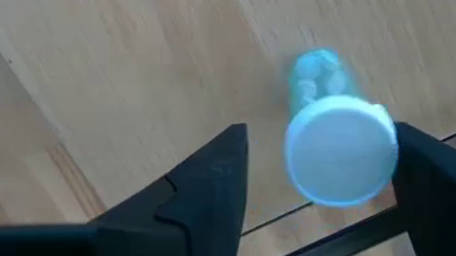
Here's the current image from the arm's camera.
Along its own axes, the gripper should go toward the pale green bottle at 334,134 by 0.000 m right and 0.011 m up.
